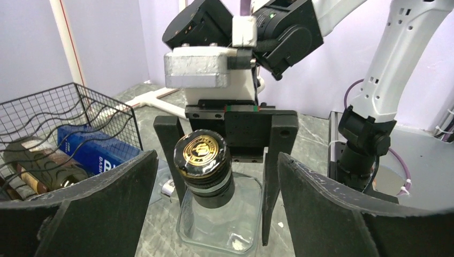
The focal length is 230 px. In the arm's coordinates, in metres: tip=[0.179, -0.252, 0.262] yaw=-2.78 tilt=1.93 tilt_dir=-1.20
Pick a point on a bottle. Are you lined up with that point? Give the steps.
Bottle: pixel (202, 230)
Where the gripper would land if lowered straight down: below the picture
Offset right in the picture ≈ -0.011 m
Offset up in the picture ≈ -0.009 m (as if seen from straight overhead; perspective puts the point's pixel above the landing spot)
Picture right, in the arm's axes = (cos(yaw), sin(yaw)) = (cos(-2.78), sin(-2.78)) = (-0.935, -0.354)
Picture up, in the arm's axes = (-sin(yaw), cos(yaw)) = (0.354, -0.935)
Move = offset right × picture right + offset up × picture up = -0.011 × (-0.935, -0.354) + (-0.009) × (0.354, -0.935) = (0.007, 0.012) m
Goal = tip + move = (0.179, -0.252) + (0.007, 0.012) = (0.186, -0.240) m
Length of the move = √(0.007² + 0.012²) = 0.014 m
Lined up (within 0.02 m)? 0.014 < 0.02, so yes
